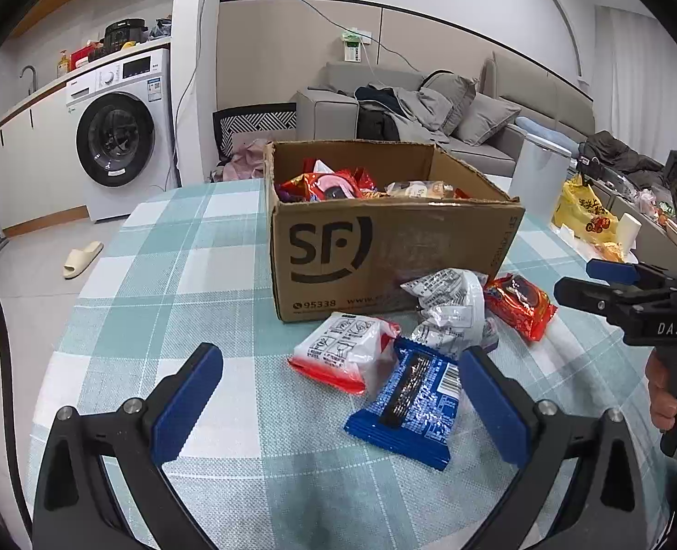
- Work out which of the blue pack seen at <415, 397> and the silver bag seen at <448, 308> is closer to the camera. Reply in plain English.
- Should be the blue pack.
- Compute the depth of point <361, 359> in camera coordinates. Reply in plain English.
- Maybe 21.5 centimeters.
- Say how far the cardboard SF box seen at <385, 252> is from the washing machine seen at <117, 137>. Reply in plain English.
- 220.7 centimeters
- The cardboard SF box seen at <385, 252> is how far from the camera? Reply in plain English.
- 25.5 centimeters from the camera.
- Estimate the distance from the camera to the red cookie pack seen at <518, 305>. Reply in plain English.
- Its depth is about 28.8 centimeters.
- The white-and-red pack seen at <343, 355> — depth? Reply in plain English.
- It's roughly 21.6 centimeters from the lens.
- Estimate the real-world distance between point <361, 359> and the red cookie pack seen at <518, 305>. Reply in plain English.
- Looks like 21.2 centimeters.
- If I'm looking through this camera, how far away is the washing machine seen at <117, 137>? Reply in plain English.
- 138.8 centimeters or so.
